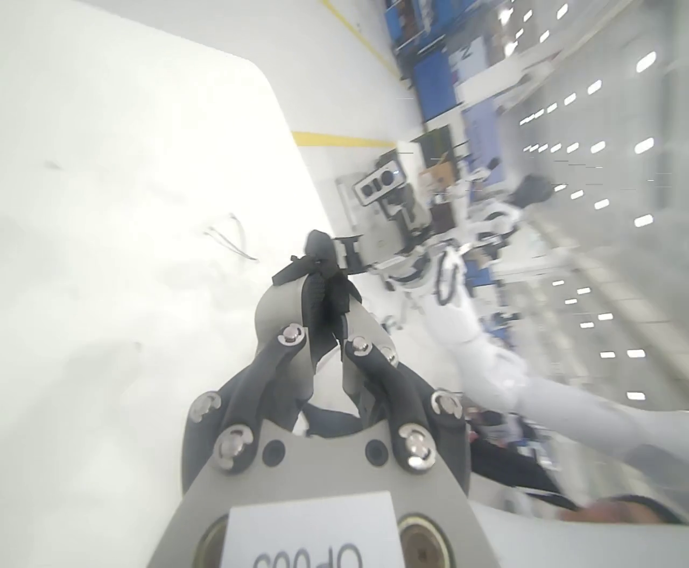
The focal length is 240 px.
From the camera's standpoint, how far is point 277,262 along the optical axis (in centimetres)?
49.4

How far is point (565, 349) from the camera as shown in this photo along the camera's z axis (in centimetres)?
469.5

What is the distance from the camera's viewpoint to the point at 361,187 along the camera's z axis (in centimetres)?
32.1

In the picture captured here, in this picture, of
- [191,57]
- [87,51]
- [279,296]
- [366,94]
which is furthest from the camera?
[366,94]

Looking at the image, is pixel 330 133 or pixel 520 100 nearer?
pixel 330 133

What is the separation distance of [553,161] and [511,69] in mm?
2029

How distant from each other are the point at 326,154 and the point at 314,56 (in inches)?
37.30

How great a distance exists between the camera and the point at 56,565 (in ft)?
0.695

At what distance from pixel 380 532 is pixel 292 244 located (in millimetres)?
520

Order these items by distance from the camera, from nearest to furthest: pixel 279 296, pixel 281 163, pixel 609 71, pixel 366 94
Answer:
pixel 279 296, pixel 281 163, pixel 366 94, pixel 609 71

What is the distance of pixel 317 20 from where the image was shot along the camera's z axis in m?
2.324

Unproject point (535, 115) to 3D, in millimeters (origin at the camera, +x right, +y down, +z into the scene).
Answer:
(4295, -3506, 5045)

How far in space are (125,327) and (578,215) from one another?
24.228 feet

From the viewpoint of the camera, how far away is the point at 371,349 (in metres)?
0.091

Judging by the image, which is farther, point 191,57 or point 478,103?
point 478,103

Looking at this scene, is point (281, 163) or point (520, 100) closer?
point (281, 163)

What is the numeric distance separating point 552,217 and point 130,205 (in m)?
7.339

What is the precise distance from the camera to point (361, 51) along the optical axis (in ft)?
10.546

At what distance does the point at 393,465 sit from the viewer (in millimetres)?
58

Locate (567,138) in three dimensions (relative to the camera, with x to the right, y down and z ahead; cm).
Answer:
(482.3, -293.5, 490.3)

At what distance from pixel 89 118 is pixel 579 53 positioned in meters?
7.693

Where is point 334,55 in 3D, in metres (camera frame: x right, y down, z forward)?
(0.028, -2.357, 2.499)

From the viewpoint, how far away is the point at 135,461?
266 millimetres
